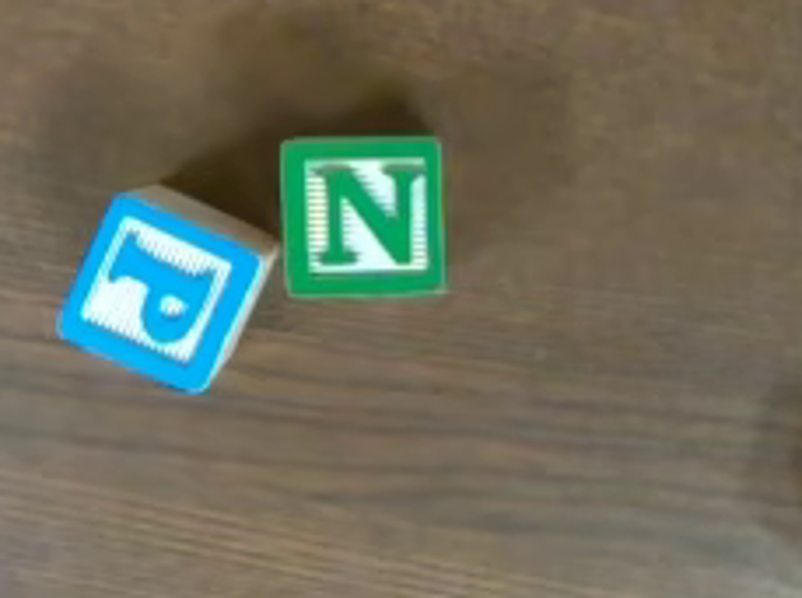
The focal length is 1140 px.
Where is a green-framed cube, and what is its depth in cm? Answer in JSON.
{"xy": [362, 183], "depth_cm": 21.6}
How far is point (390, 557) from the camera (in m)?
0.26
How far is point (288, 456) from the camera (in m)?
0.25
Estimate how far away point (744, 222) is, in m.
0.26
